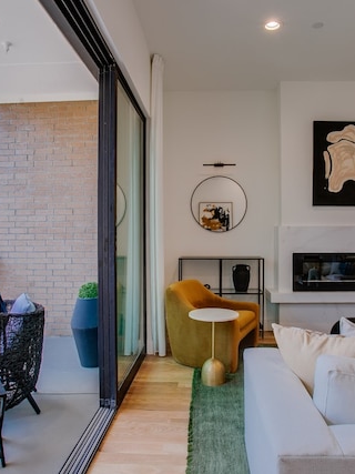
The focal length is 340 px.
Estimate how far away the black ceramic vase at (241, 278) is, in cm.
390.0
